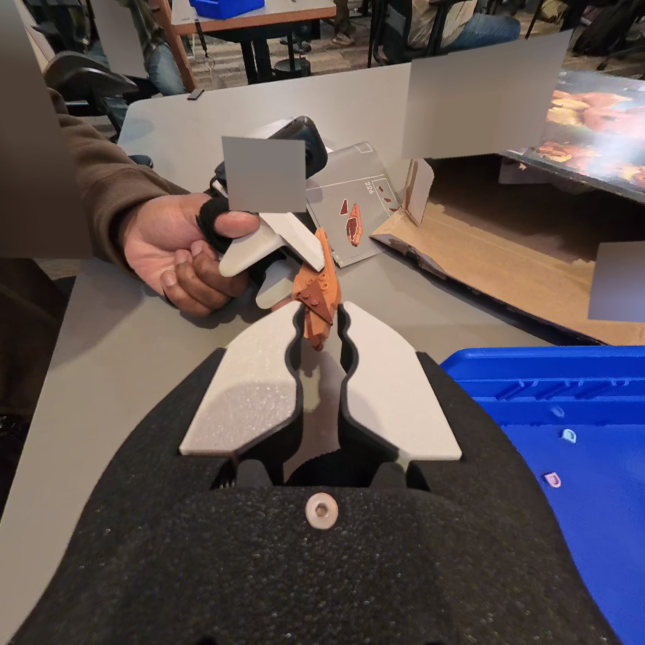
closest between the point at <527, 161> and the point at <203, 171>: point at <527, 161>
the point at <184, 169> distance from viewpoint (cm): 40
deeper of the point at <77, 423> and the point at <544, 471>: point at <77, 423>
